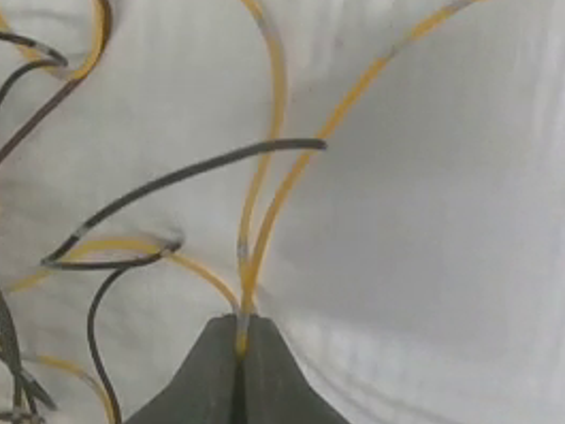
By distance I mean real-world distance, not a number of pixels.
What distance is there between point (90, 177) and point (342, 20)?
0.06m

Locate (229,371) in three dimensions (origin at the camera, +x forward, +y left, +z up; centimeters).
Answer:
(11.4, 0.7, -2.2)

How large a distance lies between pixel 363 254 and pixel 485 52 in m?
0.05

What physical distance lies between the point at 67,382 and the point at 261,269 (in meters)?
0.06

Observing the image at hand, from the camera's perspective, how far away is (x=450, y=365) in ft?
0.60

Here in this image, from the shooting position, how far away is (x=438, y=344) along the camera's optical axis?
184 millimetres

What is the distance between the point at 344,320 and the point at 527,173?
0.05 meters

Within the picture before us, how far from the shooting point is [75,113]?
179 millimetres

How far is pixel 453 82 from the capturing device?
17.0 cm

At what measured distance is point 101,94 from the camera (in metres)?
0.18

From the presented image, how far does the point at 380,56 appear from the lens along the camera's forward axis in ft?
0.56

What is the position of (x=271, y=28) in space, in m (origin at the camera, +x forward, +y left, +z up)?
(0.171, 0.002, 0.037)

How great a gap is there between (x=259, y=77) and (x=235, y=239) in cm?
3.5

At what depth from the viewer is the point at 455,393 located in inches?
7.31

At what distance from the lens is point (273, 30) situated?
0.561 ft

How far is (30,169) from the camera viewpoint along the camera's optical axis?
183 millimetres

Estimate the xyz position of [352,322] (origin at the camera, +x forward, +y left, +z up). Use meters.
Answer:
(0.183, -0.015, -0.024)

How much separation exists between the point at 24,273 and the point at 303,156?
7.0 centimetres
